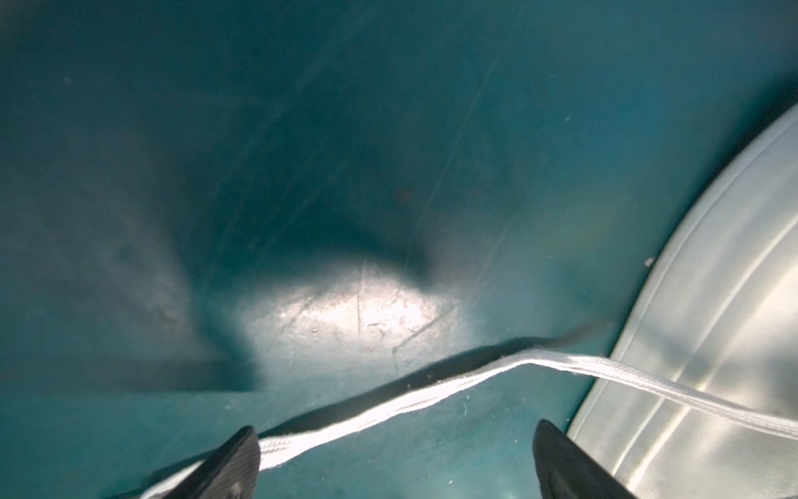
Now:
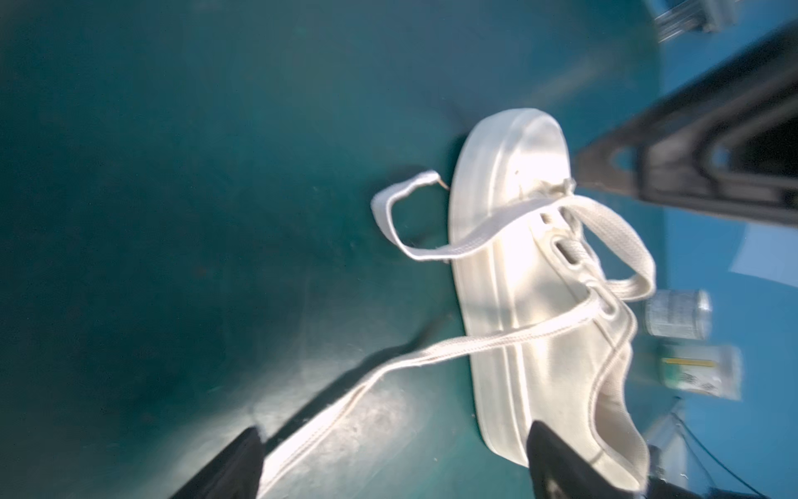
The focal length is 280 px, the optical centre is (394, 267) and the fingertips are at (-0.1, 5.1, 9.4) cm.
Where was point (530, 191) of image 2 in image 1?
out of view
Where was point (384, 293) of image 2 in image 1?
[563, 279]
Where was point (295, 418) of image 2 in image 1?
[424, 371]
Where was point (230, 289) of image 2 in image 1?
[424, 226]
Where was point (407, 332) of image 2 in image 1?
[559, 328]
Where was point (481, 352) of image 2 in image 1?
[630, 387]
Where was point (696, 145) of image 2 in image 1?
out of view
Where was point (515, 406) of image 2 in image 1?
[634, 447]
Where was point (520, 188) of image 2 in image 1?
out of view
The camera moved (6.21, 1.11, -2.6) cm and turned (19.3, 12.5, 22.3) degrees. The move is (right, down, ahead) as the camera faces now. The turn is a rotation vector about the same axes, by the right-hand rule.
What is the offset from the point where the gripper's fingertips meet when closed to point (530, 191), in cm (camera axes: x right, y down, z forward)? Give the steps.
Same point in image 1: out of view, so can't triangulate
Estimated depth ≈ 17.9 cm
Right of the camera ≈ 8.7 cm
Down from the camera ≈ -4.6 cm
Offset = (right, down, depth) − fingertips = (8.7, -4.6, 17.9) − (-0.1, 5.1, 9.4) = (8.8, -9.7, 8.5) cm
If I closed now, would that point be between the fingertips? no
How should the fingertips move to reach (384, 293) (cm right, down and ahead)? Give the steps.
Same point in image 1: (563, 279)
Lens distortion: small
Without the rotation = (563, 279) rotated by (-19.3, -12.5, -22.3) degrees = (503, 318)
Shift in x = 503 − 384 = 119 px
Pixels from centre = 503 − 394 = 109 px
Depth = (focal length × move right − pixels from centre × move ahead) / shift = (280 × 6.21 − 109 × (-2.6)) / 119 = (1738.8 − (-283.4)) / 119 = 2022.2 / 119 = 17.0 cm
Right of the camera = (x − centre x) × depth / focal length = (384 − 394) × 17.0 / 280 = -0.6 cm
Down from the camera = (y − centre y) × depth / focal length = (293 − 267) × 17.0 / 280 = 1.6 cm
Offset = (right, down, depth) − fingertips = (-0.6, 1.6, 17.0) − (-0.1, 5.1, 9.4) = (-0.5, -3.5, 7.6) cm
If I closed now, would that point be between the fingertips? no
